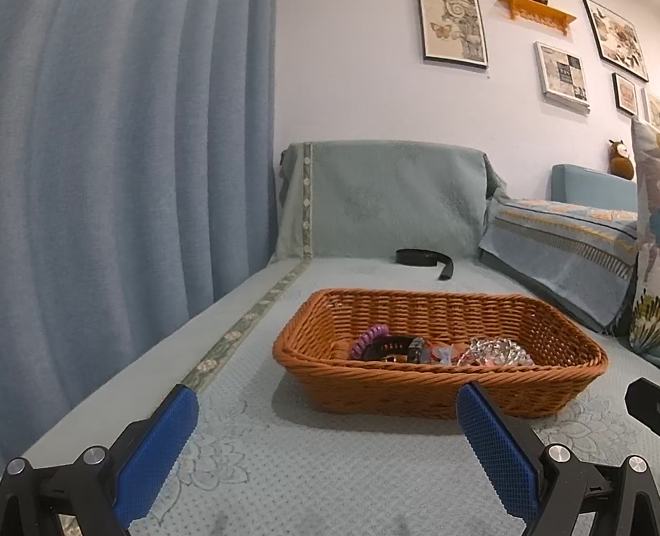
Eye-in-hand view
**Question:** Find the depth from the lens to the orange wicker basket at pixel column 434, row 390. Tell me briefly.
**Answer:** 21.6 cm.

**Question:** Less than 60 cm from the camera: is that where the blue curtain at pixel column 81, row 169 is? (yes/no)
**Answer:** yes

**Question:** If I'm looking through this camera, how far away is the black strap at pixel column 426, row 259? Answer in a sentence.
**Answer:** The camera is 101.0 cm from the black strap at pixel column 426, row 259.

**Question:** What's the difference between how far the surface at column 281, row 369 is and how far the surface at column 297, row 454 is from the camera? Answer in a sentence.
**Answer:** That's about 12.8 cm.

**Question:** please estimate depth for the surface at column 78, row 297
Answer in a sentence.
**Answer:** The camera is 36.0 cm from the surface at column 78, row 297.

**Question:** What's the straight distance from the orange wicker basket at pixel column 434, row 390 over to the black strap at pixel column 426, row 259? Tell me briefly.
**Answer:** Just about 83.6 cm.

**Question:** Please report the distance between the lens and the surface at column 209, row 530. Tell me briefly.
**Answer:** Maybe 13.4 cm.

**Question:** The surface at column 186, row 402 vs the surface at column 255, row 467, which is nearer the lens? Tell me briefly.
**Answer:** Looks like the surface at column 186, row 402.

